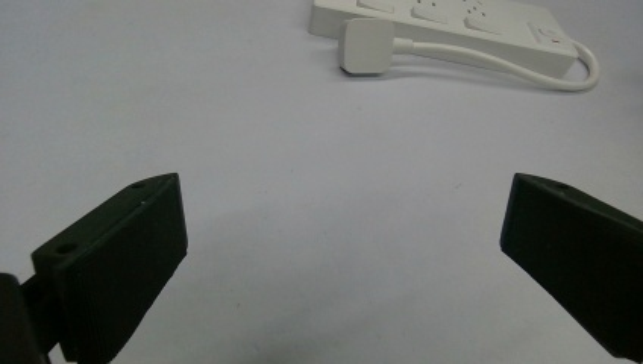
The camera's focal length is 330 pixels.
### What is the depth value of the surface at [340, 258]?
15.2 cm

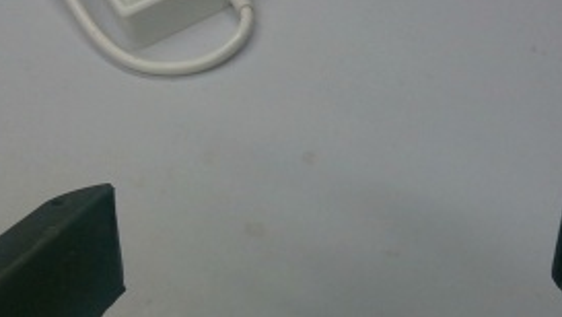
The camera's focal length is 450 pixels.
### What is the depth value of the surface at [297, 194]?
20.2 cm

